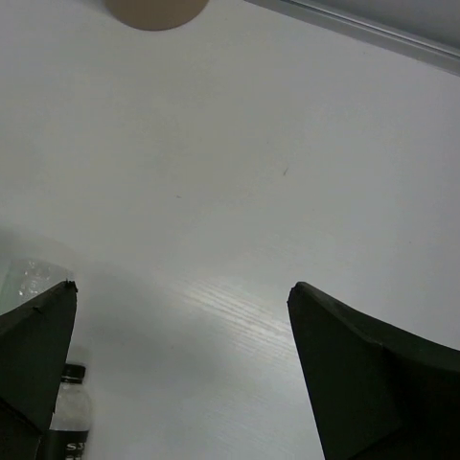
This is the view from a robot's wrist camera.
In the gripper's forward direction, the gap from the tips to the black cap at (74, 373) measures 6.6 centimeters.
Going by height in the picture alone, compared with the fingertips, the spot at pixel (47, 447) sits lower.
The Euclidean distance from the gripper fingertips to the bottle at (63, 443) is 28.9 centimeters.
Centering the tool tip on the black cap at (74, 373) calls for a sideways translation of 11.5 centimeters left.
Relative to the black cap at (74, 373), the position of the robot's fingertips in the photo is higher.
